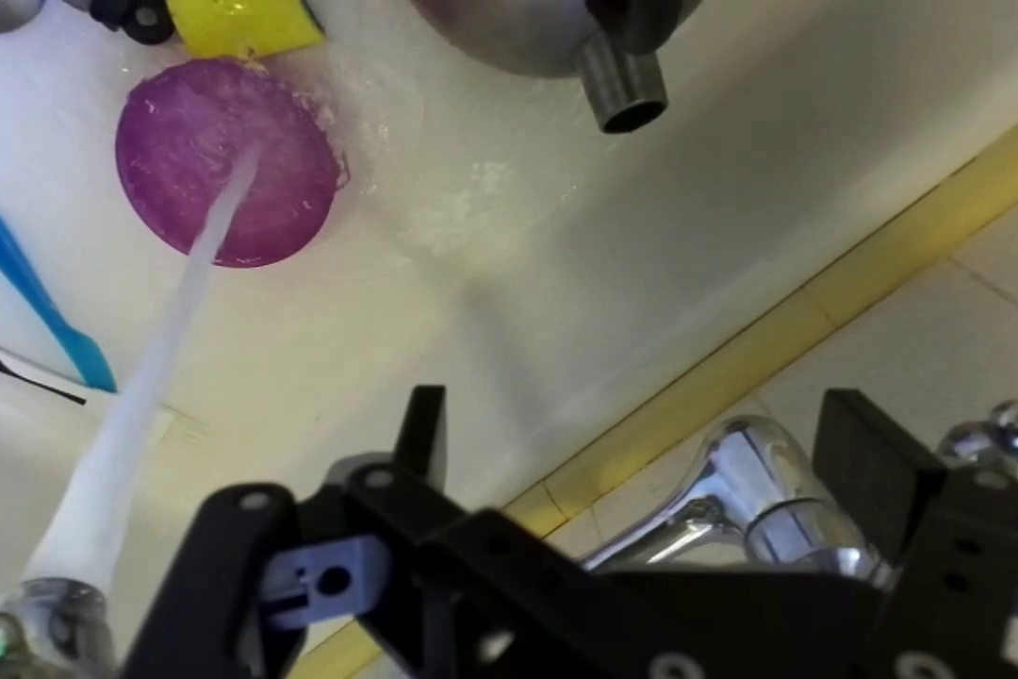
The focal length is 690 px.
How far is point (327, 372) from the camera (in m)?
0.532
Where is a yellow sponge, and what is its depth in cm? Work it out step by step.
Location: (241, 29)
Endpoints: (177, 29), (320, 29)
Apparent span = 320 - 177 = 143 px
Real span ~ 7.7 cm
Depth = focal length * real span / apparent span = 690 * 7.7 / 143 = 37.2 cm
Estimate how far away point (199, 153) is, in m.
0.390
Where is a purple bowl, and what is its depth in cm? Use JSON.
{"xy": [212, 109], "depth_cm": 37.9}
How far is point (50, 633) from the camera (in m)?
0.136
